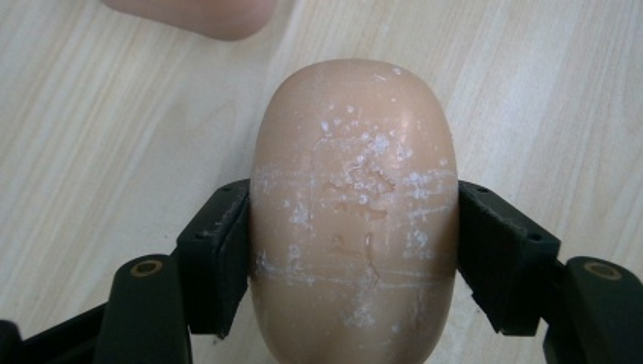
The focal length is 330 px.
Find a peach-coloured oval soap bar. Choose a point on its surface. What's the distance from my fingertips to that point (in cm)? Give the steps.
Where the fingertips would meet: at (349, 204), depth: about 11.4 cm
Peach-coloured oval soap bar: at (354, 179), depth: about 7.4 cm
Ahead = object depth - fingertip depth = 7.4 - 11.4 = -4.0 cm
Right of the fingertips: about -0.2 cm
Down from the fingertips: about -0.8 cm
Distance = sqrt(ahead^2 + right^2 + down^2) = sqrt((-4.0)^2 + (-0.2)^2 + (-0.8)^2) = 4.1 cm
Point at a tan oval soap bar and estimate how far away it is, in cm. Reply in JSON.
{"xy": [226, 18], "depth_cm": 13.1}
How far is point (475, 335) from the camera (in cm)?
13.8
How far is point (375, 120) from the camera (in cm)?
7.7
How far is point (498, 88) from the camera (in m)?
0.15
